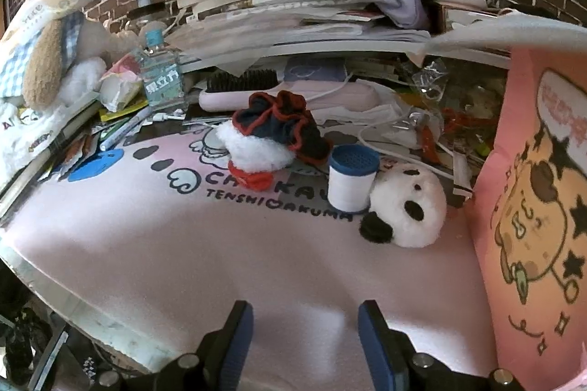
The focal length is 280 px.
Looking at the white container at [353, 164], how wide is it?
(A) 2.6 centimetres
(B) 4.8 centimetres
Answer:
A
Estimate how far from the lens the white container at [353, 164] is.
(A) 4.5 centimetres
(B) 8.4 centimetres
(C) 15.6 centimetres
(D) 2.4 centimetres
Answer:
C
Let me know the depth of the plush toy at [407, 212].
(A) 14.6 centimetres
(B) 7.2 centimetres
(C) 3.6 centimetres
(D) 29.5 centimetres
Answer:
A
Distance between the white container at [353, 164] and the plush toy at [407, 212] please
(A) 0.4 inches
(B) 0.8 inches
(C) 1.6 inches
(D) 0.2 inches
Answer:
C
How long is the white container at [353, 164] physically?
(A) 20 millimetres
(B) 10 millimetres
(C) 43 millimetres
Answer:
C
